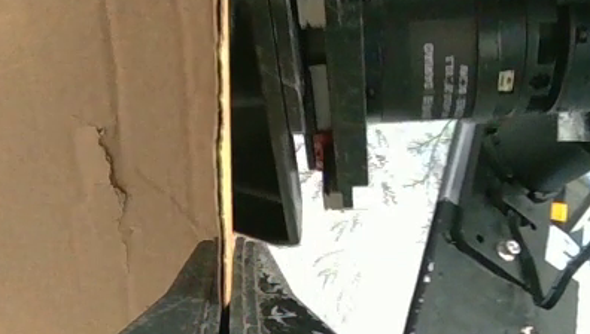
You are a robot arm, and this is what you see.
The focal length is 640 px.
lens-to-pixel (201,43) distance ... 13.1 centimetres
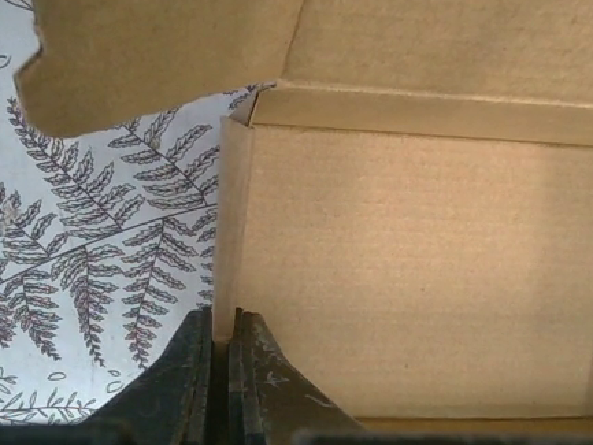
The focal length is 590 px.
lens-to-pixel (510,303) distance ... 18.6 centimetres
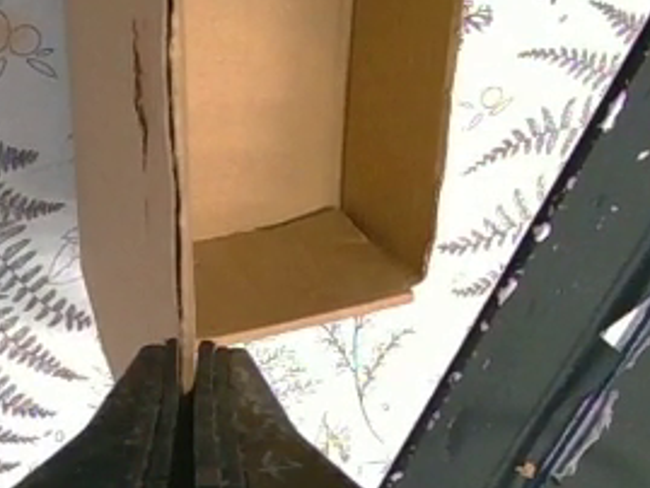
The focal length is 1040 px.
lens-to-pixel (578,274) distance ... 39.4 centimetres
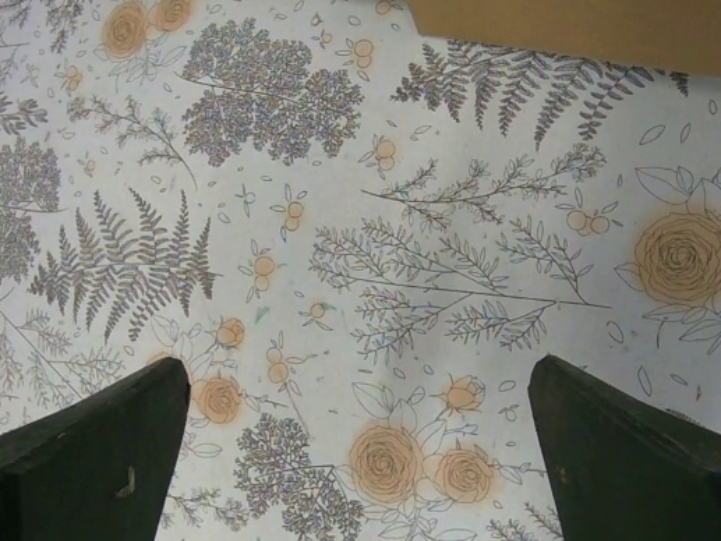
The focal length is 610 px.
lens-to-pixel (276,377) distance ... 33.6 centimetres
